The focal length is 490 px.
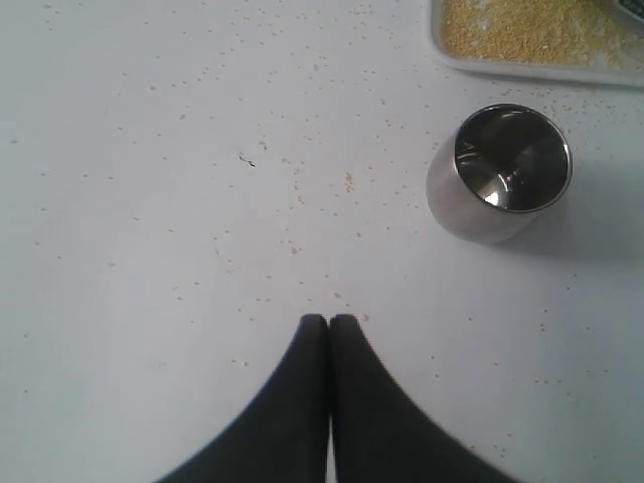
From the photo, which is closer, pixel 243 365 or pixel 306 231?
pixel 243 365

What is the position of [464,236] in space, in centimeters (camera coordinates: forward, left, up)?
(32.1, -9.3, -1.2)

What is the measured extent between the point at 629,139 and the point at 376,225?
198 millimetres

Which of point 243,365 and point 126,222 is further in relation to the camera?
point 126,222

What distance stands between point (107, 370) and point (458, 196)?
0.234m

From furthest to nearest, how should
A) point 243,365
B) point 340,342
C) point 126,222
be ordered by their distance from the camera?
point 126,222
point 243,365
point 340,342

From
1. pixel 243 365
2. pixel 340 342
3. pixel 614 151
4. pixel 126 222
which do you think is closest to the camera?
pixel 340 342

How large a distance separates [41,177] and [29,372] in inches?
5.05

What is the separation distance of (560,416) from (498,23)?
28.2 cm

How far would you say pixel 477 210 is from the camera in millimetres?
277

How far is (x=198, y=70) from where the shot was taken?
371 mm

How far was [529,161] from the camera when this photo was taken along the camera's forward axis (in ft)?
1.000

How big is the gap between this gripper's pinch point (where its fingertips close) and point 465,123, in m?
0.197

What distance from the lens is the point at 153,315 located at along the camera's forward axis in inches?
12.39

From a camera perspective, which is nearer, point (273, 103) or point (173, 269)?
point (173, 269)

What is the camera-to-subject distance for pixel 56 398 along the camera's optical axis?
29.7 centimetres

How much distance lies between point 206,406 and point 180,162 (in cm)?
16.2

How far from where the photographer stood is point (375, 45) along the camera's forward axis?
38.3cm

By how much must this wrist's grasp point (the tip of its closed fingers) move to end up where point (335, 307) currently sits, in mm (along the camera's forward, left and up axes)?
(200, -8, -25)

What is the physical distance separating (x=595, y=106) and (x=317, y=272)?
0.794 feet

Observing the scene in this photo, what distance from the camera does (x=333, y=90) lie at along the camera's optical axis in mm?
370

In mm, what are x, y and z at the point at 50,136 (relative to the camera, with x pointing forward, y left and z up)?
(351, 189, 58)

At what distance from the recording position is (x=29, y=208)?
0.334 meters

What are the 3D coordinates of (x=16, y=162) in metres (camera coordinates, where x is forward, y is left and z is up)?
(0.344, 0.209, 0.039)

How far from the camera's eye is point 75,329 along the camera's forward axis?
31.1cm

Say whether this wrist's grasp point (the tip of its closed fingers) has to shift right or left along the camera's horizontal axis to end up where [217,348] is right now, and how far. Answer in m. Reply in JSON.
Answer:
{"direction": "left", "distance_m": 0.066}

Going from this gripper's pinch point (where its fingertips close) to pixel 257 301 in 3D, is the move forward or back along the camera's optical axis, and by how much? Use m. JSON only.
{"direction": "forward", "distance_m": 0.200}
